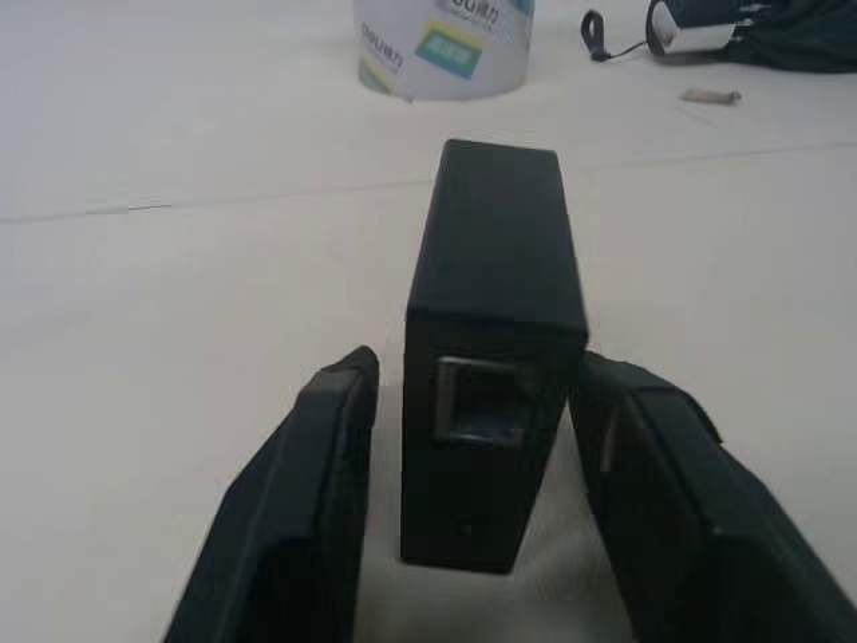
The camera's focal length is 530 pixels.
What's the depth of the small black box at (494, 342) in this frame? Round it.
Looks like 7 cm.
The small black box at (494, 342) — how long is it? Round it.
Roughly 9 cm.
